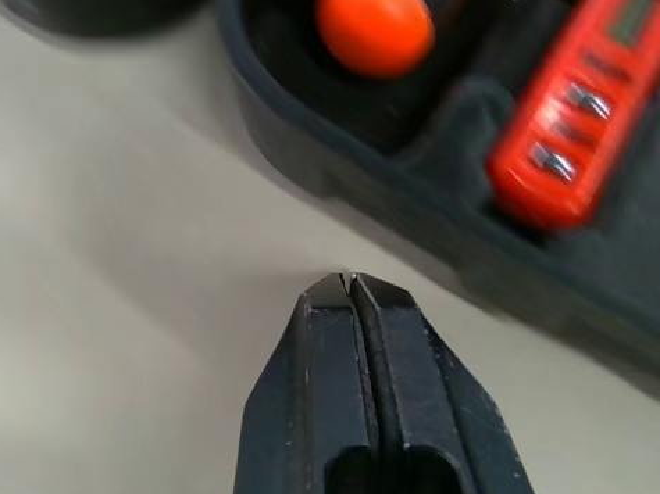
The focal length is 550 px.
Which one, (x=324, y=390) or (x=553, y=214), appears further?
(x=553, y=214)

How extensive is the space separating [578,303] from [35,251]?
0.10 metres

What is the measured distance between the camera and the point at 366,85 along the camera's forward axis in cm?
10.4

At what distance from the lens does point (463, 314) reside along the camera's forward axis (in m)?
0.11

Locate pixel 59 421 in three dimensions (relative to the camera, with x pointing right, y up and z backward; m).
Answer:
(-0.047, -0.031, -0.093)

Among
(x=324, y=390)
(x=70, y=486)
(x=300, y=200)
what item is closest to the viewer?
(x=324, y=390)

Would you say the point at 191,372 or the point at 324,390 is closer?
the point at 324,390

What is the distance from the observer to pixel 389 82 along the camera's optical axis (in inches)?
4.12

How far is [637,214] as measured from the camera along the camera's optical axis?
95mm

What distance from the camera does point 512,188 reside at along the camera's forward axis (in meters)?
0.09

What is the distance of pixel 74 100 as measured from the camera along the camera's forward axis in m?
0.11

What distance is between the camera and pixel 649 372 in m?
0.10

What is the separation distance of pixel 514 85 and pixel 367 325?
0.06 metres

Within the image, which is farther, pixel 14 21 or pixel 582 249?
pixel 14 21

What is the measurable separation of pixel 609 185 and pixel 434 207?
3.1 centimetres

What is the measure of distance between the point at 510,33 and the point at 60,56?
9.0 centimetres

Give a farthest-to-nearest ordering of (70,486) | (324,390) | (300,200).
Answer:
(300,200), (70,486), (324,390)

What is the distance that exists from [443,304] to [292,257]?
30 millimetres

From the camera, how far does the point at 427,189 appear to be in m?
0.09

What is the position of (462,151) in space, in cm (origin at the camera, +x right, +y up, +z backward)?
(2.2, 1.6, -9.4)

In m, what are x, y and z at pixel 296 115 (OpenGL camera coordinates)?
(-0.005, 0.021, -0.088)

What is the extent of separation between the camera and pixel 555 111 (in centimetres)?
9.5

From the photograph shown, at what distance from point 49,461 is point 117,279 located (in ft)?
0.11
